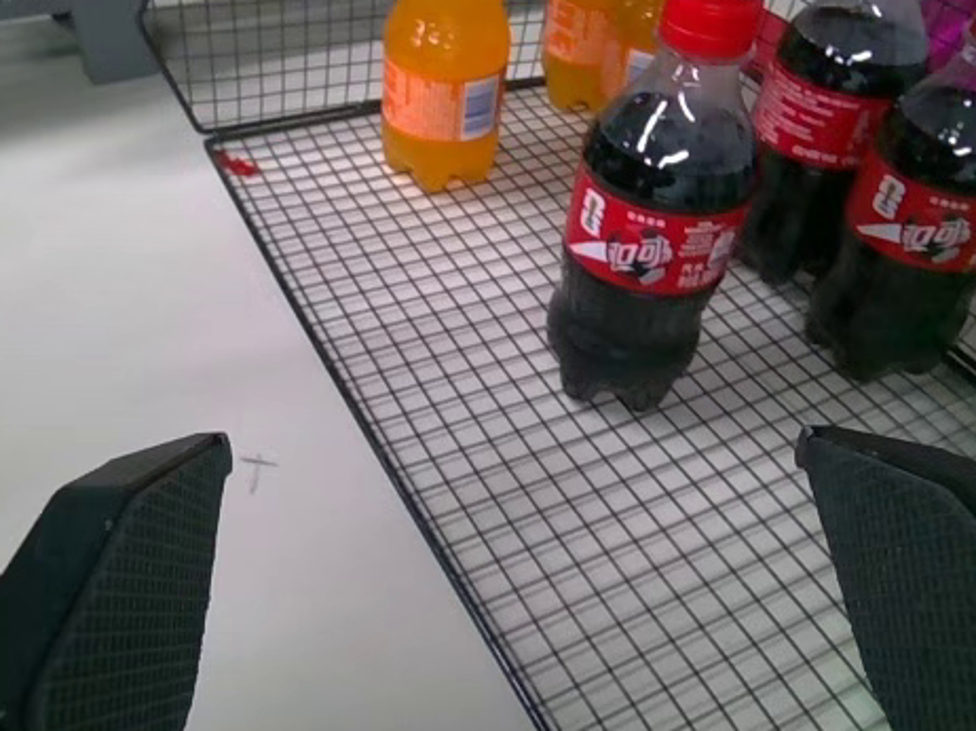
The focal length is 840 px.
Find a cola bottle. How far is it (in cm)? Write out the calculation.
Position in the image: (666, 159)
Endpoints: (577, 171), (744, 207)
Size in the image = sqrt((744 - 577)**2 + (207 - 171)**2) = 171 px
Physical size ~ 5.8 cm
Distance = focal length * physical size / size in the image = 840 * 5.8 / 171 = 28.5 cm
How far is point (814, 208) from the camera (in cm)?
36.4
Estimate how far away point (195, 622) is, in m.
0.088
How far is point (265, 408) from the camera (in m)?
0.328
